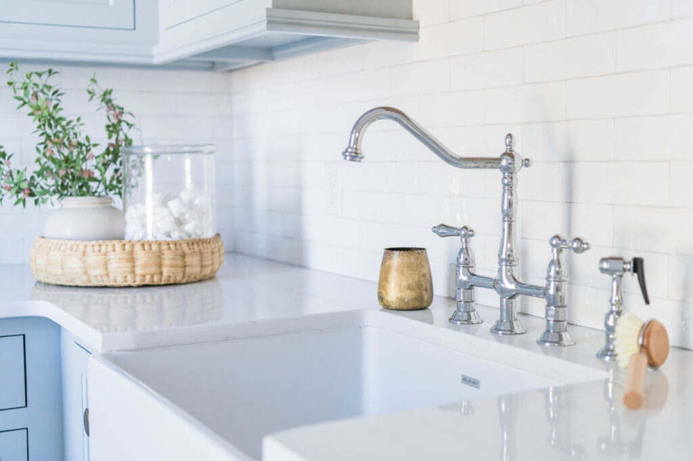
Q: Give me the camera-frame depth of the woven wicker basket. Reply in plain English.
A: Roughly 8 feet.
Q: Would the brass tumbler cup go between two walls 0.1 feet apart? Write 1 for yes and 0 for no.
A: 0
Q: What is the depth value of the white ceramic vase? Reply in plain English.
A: Around 8 feet.
